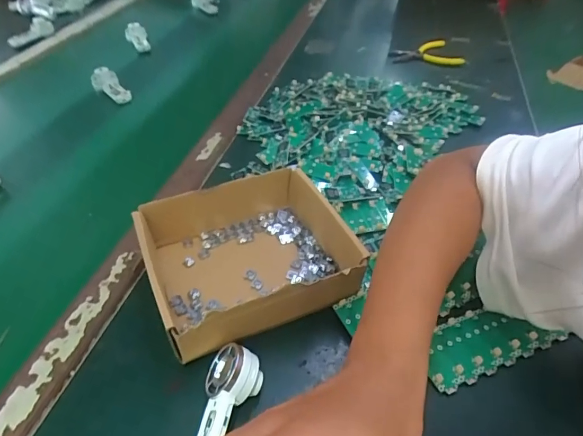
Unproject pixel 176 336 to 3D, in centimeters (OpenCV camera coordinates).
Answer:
(-8.0, 8.3, 29.3)

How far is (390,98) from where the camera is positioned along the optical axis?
2.014 ft

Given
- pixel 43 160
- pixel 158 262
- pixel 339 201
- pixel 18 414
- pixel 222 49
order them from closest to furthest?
pixel 18 414
pixel 158 262
pixel 339 201
pixel 43 160
pixel 222 49

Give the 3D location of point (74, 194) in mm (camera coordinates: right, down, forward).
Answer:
(-460, -50, 888)

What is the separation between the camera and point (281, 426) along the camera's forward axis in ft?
0.579

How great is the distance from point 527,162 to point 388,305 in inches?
5.91

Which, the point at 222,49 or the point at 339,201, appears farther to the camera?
the point at 222,49

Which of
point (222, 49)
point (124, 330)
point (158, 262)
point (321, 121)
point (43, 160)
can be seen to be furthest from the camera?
point (222, 49)

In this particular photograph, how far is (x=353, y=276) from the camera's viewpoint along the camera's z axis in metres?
0.332

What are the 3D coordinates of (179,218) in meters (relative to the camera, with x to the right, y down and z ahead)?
(-0.108, 0.001, 0.403)

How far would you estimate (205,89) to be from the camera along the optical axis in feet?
3.602

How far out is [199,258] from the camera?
40.3 cm

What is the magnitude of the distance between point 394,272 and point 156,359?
199 mm

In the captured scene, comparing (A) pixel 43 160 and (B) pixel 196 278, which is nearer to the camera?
(B) pixel 196 278

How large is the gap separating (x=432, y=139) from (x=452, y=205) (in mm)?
236

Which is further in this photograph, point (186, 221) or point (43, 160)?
point (43, 160)

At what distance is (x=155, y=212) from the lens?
1.273 ft

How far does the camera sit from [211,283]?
380 mm

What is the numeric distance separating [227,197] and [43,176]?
2.007 ft

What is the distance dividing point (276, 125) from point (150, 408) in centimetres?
38.0

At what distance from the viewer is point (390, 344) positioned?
0.238 metres

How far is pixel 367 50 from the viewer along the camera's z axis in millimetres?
790

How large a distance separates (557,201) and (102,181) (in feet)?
2.936
